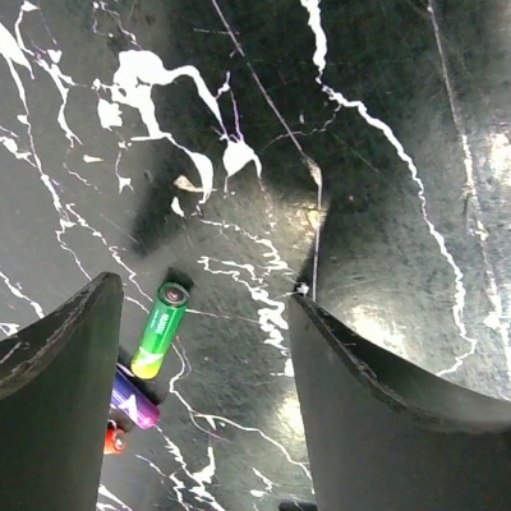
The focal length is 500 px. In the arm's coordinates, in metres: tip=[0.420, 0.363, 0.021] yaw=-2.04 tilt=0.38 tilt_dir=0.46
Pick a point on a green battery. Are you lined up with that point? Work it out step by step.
Green battery: at (170, 304)
Going straight down, the gripper lands at: (211, 291)
Error right in the picture ~ -0.012 m
Error up in the picture ~ -0.005 m
Picture right, in the arm's axes = (cos(yaw), sin(yaw)) = (cos(-2.04), sin(-2.04)) = (-0.452, -0.892)
Picture up, in the arm's axes = (-sin(yaw), cos(yaw)) = (0.892, -0.452)
Move = error right * picture right + error up * picture up = -0.012 * (-0.452, -0.892) + (-0.005) * (0.892, -0.452) = (0.001, 0.013) m
New position = tip + move = (0.420, 0.363) + (0.001, 0.013) = (0.421, 0.376) m
Length of the move = sqrt(0.001**2 + 0.013**2) = 0.013 m
Lined up (within 0.02 m)? 0.013 < 0.02, so yes
